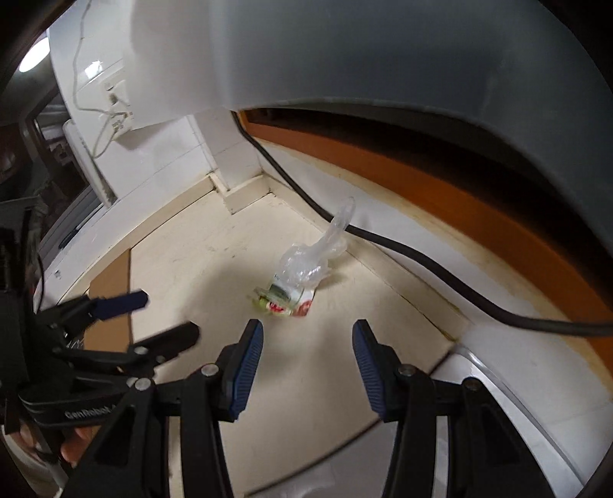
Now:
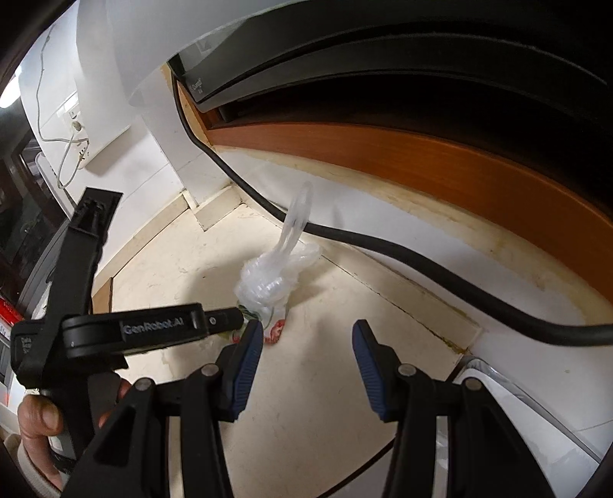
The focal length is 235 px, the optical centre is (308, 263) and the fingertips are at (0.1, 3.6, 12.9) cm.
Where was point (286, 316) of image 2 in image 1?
[313, 298]
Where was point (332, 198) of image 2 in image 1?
[364, 205]
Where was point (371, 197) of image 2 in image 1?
[398, 212]
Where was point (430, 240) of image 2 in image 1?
[440, 250]
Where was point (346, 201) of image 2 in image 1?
[375, 210]
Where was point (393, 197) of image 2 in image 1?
[417, 216]
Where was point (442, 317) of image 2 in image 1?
[440, 310]
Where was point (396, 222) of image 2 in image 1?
[415, 233]
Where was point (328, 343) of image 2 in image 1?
[347, 323]
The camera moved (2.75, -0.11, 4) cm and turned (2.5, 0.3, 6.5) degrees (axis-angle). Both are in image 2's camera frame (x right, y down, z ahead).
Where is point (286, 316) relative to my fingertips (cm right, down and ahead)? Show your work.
Match in image 1: (313, 298)
Lens distortion: small
Corrected for the turn = (313, 298) rotated by (-2.5, -0.3, -6.5) degrees = (316, 308)
Disparity in x = 316 − 286 = 30 px
Pixels from centre = 316 − 308 = 8 px
Depth = (focal length × move right − pixels from centre × move ahead) ÷ disparity = (235 × 2.75 − 8 × 4) ÷ 30 = (646.25 − 32) ÷ 30 = 614.25 ÷ 30 = 20.5 cm
Right of the camera ≈ -1.9 cm
Down from the camera ≈ 4.8 cm
From the fingertips = (right, down, depth) − fingertips = (-1.9, 4.8, 20.5) − (0.1, 3.6, 12.9) = (-2.0, 1.2, 7.6) cm
If I closed now, would that point be between the fingertips? no
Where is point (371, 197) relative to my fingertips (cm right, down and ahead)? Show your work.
Match in image 1: (398, 212)
Lens distortion: too large to triangulate
Depth ≈ 12.8 cm
Right of the camera ≈ 3.6 cm
Down from the camera ≈ -3.8 cm
From the fingertips = (right, down, depth) − fingertips = (3.6, -3.8, 12.8) − (0.1, 3.6, 12.9) = (3.5, -7.4, -0.1) cm
If I closed now, would that point be between the fingertips? no
